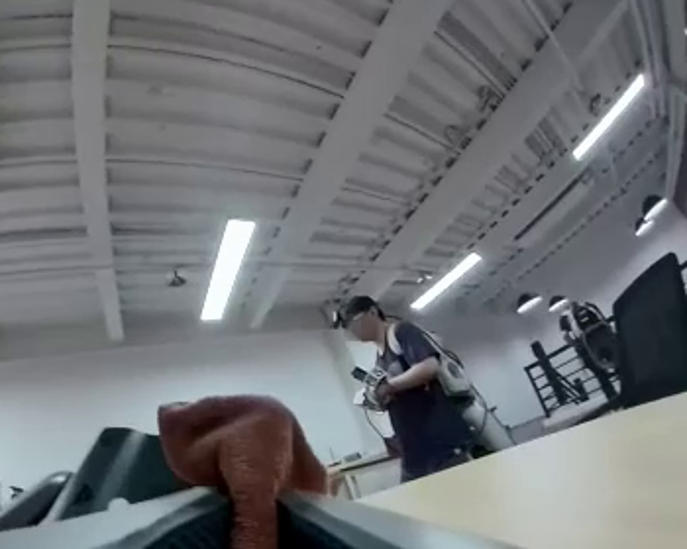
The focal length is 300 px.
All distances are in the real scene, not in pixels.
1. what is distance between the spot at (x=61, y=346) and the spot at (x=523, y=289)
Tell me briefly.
Around 25.2 ft.
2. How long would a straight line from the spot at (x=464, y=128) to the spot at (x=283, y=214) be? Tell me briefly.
Around 6.6 ft.
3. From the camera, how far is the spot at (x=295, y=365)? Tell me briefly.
Depth: 12.4 ft.
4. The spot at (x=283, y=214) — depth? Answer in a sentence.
The depth is 9.6 ft.
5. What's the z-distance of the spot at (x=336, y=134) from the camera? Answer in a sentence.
The depth is 7.8 ft.
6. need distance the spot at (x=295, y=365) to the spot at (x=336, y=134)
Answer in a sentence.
The distance is about 9.1 ft.
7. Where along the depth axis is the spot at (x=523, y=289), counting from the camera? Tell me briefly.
Close to 19.5 ft.
